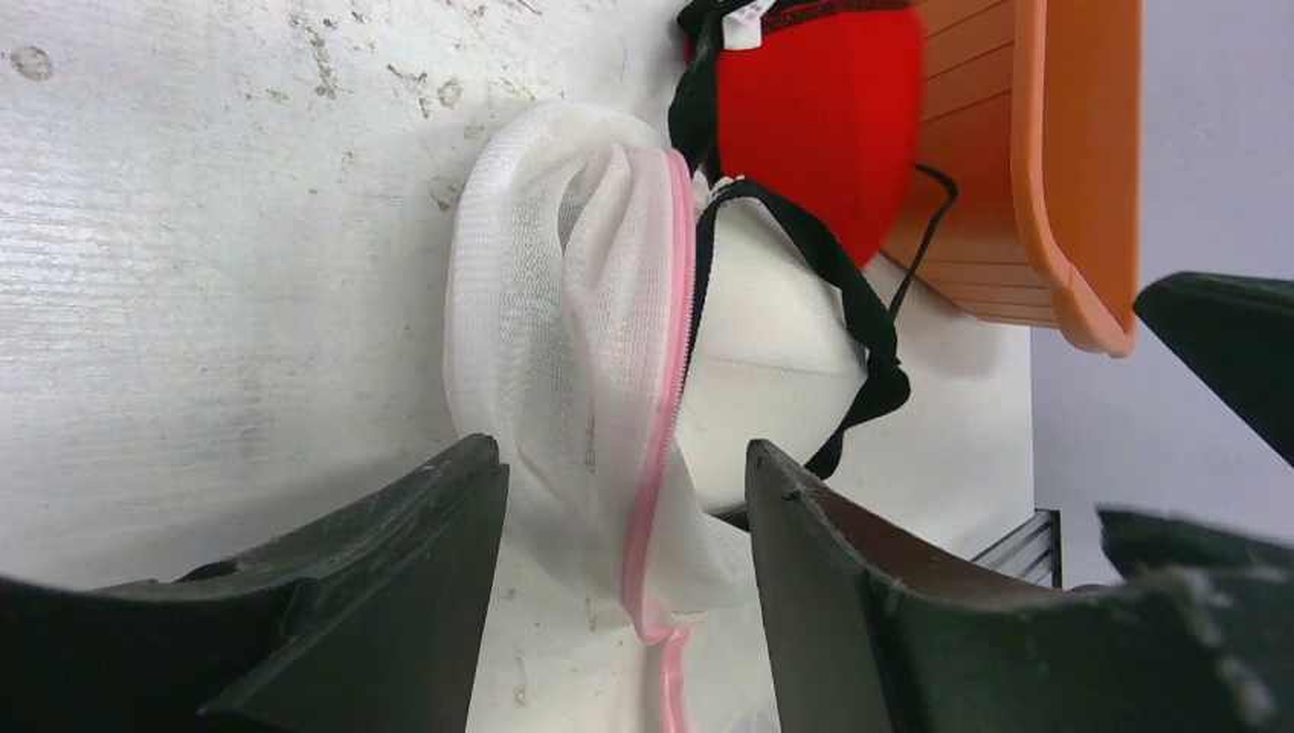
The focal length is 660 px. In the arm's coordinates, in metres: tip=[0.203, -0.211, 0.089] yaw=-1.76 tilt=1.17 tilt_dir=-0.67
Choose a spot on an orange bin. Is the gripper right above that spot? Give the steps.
Orange bin: pixel (1030, 115)
Spot straight below the gripper: (615, 449)
Gap right in the image ≈ 0.224 m
Gap up in the image ≈ 0.146 m
Image right, in the arm's axes = (cos(yaw), sin(yaw)) = (cos(-1.76), sin(-1.76)) = (-0.188, -0.982)
Image up, in the arm's axes = (-sin(yaw), cos(yaw)) = (0.982, -0.188)
Move = gap right · image right + gap up · image up = 0.224 · (-0.188, -0.982) + 0.146 · (0.982, -0.188) = (0.101, -0.247) m
New position = tip + move = (0.203, -0.211) + (0.101, -0.247) = (0.304, -0.458) m
Length of the move = √(0.101² + (-0.247)²) = 0.267 m
Lined up (within 0.02 m)? 0.267 ≥ 0.02, so no
